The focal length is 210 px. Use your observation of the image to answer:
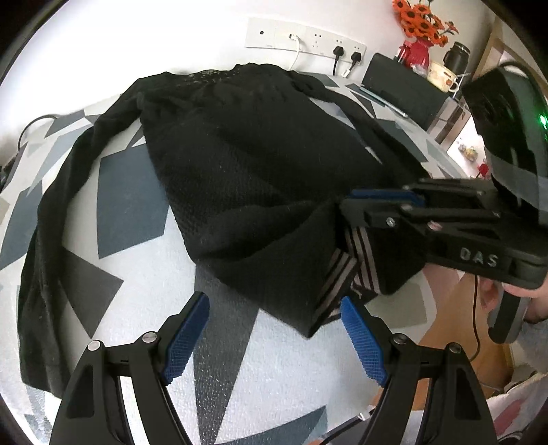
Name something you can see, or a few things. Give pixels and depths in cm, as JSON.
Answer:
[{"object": "table", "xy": [137, 205], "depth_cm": 15.0}, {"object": "black long-sleeved sweater", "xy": [257, 164], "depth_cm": 18.7}, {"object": "black box", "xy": [405, 85], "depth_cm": 38.9}]

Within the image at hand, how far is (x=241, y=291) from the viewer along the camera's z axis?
128 millimetres

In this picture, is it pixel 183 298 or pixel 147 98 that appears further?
pixel 147 98

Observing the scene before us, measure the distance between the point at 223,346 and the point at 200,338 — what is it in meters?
0.015

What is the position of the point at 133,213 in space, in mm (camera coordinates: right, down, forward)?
(-116, -19, 146)

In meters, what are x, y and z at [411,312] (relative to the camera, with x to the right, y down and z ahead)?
(0.118, 0.064, 0.145)

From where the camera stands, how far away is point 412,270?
15.6cm

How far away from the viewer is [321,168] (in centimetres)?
20.0

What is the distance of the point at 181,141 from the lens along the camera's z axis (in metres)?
0.193

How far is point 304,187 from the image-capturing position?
184 millimetres

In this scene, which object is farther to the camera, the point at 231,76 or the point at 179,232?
the point at 231,76

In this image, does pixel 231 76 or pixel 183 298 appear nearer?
pixel 183 298

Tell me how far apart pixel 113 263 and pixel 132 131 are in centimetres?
18.5

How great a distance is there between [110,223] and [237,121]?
0.180 meters

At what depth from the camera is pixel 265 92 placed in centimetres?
27.7

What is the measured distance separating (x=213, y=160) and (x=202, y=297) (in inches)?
5.13

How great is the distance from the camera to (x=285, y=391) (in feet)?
0.335

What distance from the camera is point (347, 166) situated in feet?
0.687
